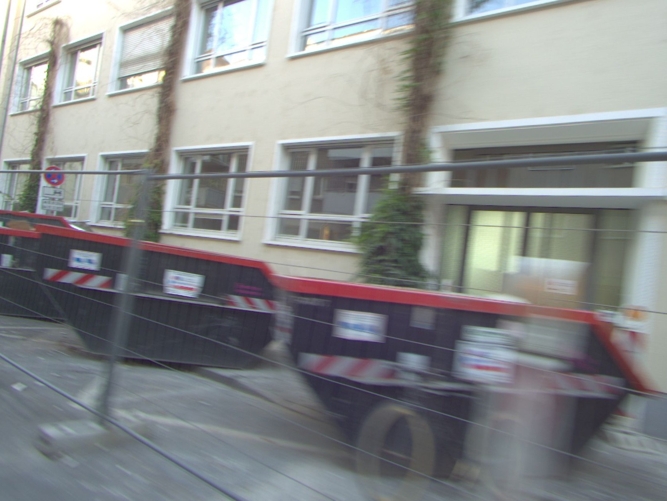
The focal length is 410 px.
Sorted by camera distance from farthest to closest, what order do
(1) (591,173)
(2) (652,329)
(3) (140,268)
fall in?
1. (2) (652,329)
2. (3) (140,268)
3. (1) (591,173)

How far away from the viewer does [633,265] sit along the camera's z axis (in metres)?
5.48

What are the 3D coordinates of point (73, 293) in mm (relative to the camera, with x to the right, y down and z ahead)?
(-2203, 353, 3597)

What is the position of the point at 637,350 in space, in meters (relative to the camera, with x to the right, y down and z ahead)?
(3.69, 1.17, 4.81)

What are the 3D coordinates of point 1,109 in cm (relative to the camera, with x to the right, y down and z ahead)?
(-1355, -552, 1759)

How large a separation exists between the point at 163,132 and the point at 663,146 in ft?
37.7

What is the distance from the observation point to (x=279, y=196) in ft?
29.6

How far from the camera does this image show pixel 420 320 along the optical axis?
3247mm

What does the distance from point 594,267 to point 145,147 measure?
440 inches

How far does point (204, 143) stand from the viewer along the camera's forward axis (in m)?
10.3

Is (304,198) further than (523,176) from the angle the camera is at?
Yes

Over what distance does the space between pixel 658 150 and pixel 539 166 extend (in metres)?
0.39

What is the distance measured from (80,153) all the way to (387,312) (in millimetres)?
14011

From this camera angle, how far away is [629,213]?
5679mm

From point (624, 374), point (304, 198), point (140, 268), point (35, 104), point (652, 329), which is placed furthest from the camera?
point (35, 104)

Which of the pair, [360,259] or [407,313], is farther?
[360,259]

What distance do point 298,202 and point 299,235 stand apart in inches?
31.2

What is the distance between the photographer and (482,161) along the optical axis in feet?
5.46

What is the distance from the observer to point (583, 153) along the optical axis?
1.26 m

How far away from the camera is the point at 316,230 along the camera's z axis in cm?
1110

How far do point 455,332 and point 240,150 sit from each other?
7.76 metres

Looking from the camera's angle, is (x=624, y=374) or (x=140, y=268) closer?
(x=140, y=268)

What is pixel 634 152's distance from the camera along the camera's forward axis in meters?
1.21
